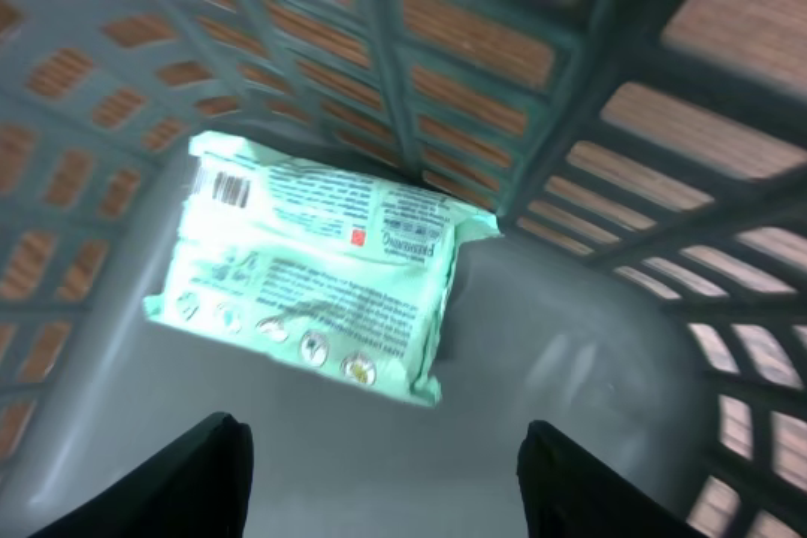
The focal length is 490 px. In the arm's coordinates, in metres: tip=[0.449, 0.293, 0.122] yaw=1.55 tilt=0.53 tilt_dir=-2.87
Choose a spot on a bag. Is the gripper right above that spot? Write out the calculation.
Bag: pixel (314, 260)
Where the gripper would land: (413, 378)
Offset right in the image: about -0.038 m
Offset up in the image: about 0.041 m
Image right, in the arm's axes = (cos(yaw), sin(yaw)) = (cos(1.55), sin(1.55)) = (0.021, 1.000)
Image up, in the arm's axes = (-sin(yaw), cos(yaw)) = (-1.000, 0.021)
Move = offset right * image right + offset up * image up = -0.038 * (0.021, 1.000) + 0.041 * (-1.000, 0.021) = (-0.042, -0.037) m
Target = tip + move = (0.449, 0.293) + (-0.042, -0.037) = (0.407, 0.256) m
Distance to move = sqrt((-0.042)^2 + (-0.037)^2) = 0.056 m
Lined up (within 0.02 m)? 0.056 >= 0.02, so no
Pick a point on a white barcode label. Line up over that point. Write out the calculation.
White barcode label: pixel (221, 186)
Where the gripper would land: (413, 378)
Offset right in the image: about -0.078 m
Offset up in the image: about 0.071 m
Image right, in the arm's axes = (cos(yaw), sin(yaw)) = (cos(1.55), sin(1.55)) = (0.021, 1.000)
Image up, in the arm's axes = (-sin(yaw), cos(yaw)) = (-1.000, 0.021)
Move = offset right * image right + offset up * image up = -0.078 * (0.021, 1.000) + 0.071 * (-1.000, 0.021) = (-0.073, -0.077) m
Target = tip + move = (0.449, 0.293) + (-0.073, -0.077) = (0.376, 0.216) m
Distance to move = sqrt((-0.073)^2 + (-0.077)^2) = 0.106 m
Lined up before moving (within 0.02 m)? 0.106 >= 0.02, so no
